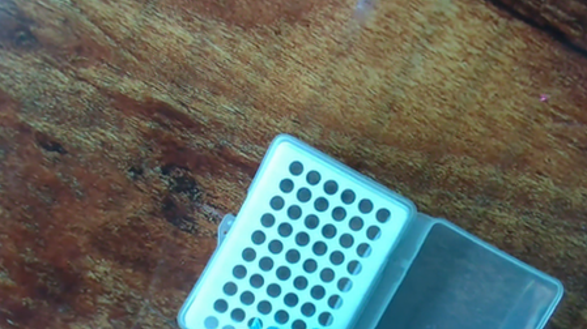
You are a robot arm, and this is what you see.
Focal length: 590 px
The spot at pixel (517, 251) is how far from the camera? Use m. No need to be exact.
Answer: The spot at pixel (517, 251) sits about 0.37 m away.
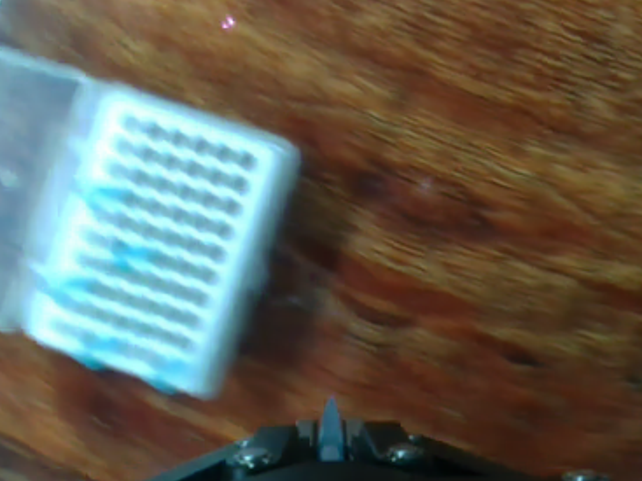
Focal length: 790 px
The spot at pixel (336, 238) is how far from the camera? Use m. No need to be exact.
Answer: The spot at pixel (336, 238) sits about 0.39 m away.
